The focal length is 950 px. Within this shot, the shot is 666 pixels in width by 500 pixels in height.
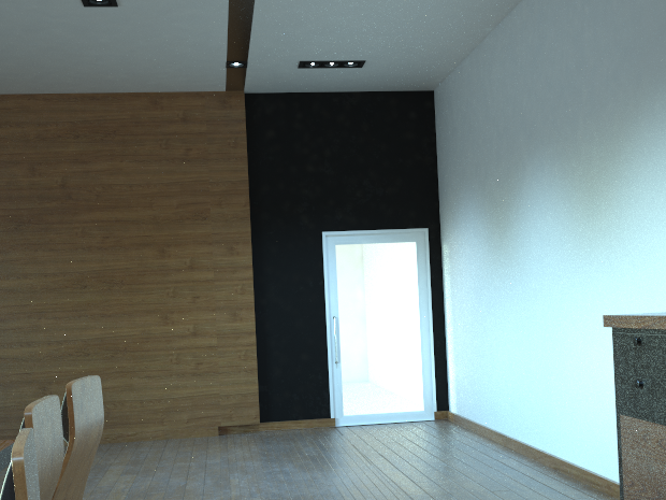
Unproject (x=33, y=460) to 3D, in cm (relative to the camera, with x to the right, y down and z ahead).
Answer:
(-57, 40, 182)

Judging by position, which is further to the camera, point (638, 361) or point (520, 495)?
point (520, 495)

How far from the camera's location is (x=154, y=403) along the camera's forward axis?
1015 centimetres

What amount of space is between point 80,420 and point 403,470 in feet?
15.3

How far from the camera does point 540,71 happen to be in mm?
7331

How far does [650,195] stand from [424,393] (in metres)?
5.48

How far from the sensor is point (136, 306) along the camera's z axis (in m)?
10.2

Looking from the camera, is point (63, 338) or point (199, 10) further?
point (63, 338)

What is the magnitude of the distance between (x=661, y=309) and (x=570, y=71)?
2060 millimetres

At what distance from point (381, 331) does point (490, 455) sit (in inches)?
112

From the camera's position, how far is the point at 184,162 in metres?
10.4

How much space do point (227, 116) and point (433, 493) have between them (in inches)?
210

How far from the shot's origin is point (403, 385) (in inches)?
417

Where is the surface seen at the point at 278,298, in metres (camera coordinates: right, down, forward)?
(-0.60, 0.53, 10.48)

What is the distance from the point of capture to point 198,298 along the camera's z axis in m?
10.3

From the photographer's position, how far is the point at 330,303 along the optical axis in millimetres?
10538

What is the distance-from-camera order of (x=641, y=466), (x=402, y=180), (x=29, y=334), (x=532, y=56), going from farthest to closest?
(x=402, y=180)
(x=29, y=334)
(x=532, y=56)
(x=641, y=466)

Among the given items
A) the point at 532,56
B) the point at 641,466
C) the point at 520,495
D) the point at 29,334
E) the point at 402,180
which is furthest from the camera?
the point at 402,180

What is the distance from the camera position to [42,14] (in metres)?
7.61

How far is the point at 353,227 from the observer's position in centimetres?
1063

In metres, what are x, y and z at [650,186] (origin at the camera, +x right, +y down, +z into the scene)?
(1.85, -0.37, 5.53)

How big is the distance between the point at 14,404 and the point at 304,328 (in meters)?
3.15

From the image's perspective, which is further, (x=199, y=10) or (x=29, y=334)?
(x=29, y=334)
